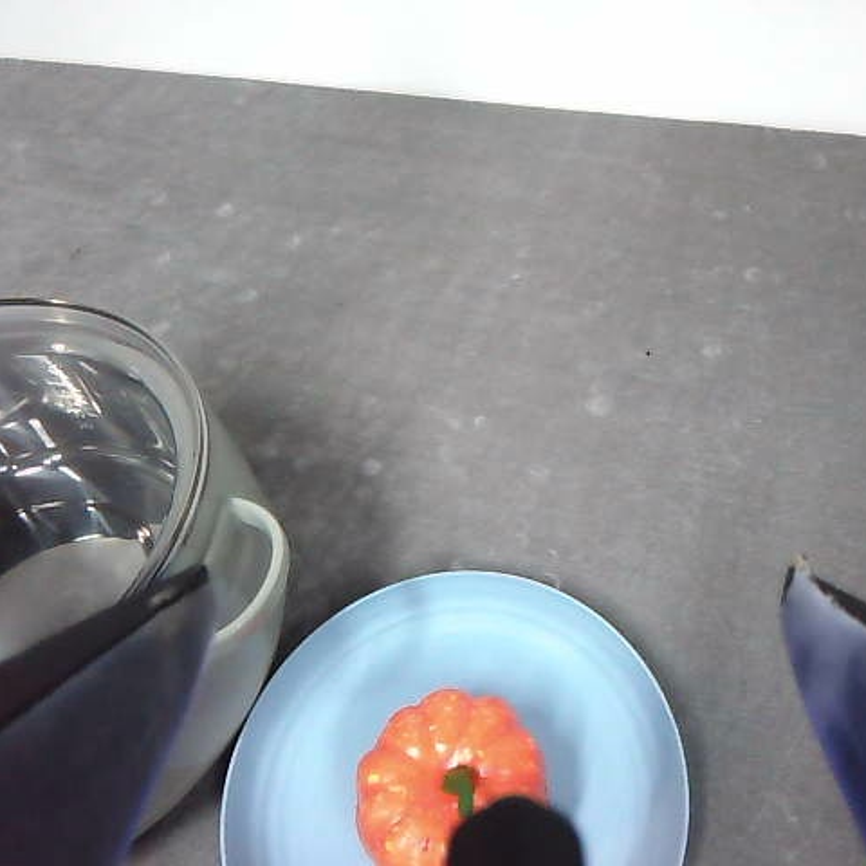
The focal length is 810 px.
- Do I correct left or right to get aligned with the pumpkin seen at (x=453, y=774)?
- Left.
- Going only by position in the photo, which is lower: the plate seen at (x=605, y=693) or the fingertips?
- The plate seen at (x=605, y=693).
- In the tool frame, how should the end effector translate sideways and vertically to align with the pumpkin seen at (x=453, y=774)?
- 1.8 centimetres left and 16.6 centimetres down.
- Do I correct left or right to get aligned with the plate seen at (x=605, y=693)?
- Right.
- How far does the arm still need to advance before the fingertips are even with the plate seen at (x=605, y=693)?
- About 20.1 centimetres.
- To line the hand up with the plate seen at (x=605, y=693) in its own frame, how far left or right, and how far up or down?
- 5.0 centimetres right and 18.5 centimetres down.
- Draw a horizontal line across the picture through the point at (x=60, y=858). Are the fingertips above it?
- Yes.
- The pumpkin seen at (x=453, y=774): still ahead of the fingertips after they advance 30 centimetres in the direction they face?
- No.
